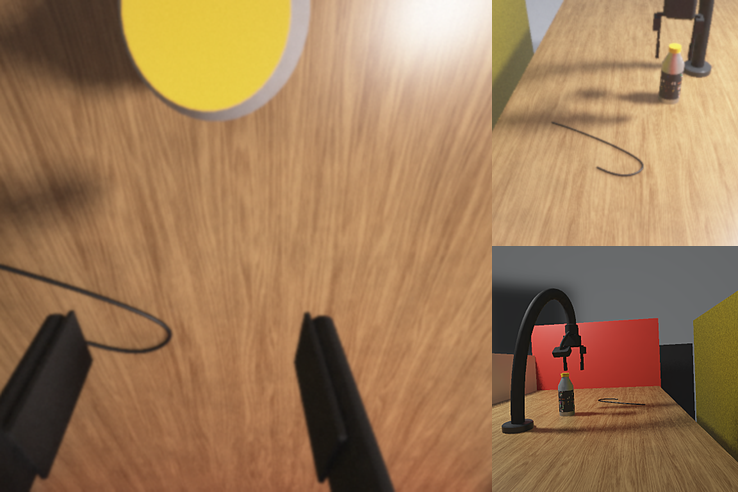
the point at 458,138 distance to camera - 23.4 centimeters.
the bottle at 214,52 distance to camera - 5.9 centimeters.
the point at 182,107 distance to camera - 10.1 centimeters.
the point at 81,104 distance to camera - 20.3 centimeters.
